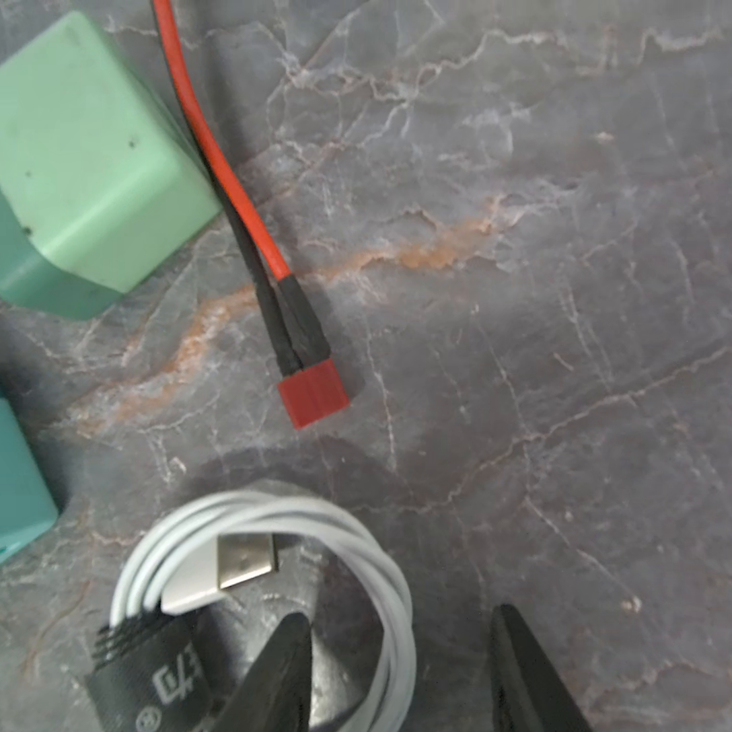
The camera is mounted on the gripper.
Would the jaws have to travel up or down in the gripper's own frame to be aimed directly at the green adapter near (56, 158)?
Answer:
up
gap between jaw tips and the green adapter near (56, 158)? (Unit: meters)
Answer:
0.115 m
